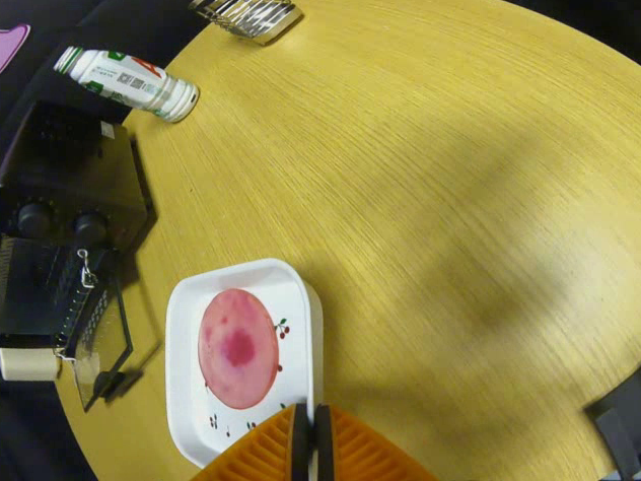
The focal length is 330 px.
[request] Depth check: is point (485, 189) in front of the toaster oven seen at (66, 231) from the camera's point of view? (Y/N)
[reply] Y
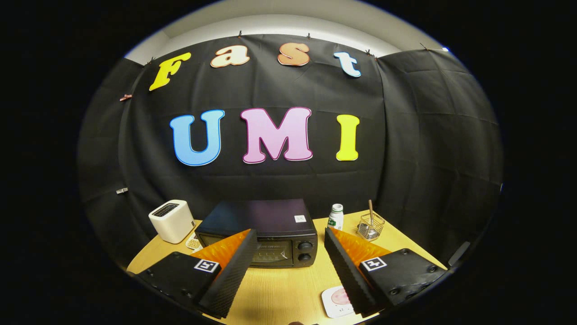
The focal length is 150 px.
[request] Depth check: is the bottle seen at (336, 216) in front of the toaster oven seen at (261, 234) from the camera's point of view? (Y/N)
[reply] N
